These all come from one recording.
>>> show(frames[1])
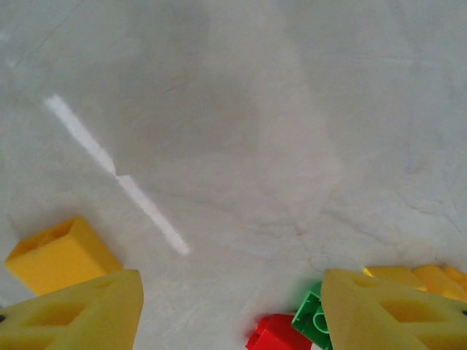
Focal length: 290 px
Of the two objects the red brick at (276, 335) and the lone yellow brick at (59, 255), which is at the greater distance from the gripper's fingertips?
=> The red brick.
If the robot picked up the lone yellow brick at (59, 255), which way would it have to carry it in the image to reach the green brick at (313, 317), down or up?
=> Down.
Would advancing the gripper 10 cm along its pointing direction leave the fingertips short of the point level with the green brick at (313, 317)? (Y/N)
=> N.
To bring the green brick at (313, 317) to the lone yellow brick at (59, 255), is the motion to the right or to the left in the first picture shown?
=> Left.
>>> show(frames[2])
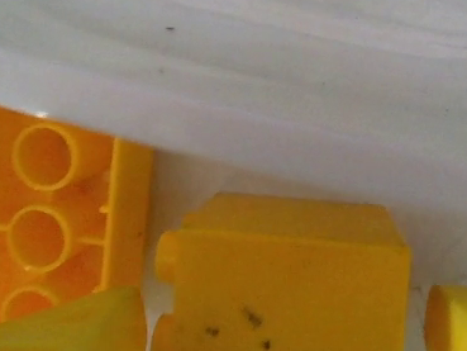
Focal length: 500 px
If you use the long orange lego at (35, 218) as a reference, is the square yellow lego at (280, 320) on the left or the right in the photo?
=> Right.
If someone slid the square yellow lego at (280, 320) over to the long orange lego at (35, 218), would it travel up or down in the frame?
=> Up.
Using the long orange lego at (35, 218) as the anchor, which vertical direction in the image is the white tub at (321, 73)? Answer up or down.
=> Up.
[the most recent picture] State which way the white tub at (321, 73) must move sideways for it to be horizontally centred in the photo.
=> Left.
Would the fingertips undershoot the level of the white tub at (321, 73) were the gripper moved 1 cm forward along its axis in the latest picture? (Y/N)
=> Y.
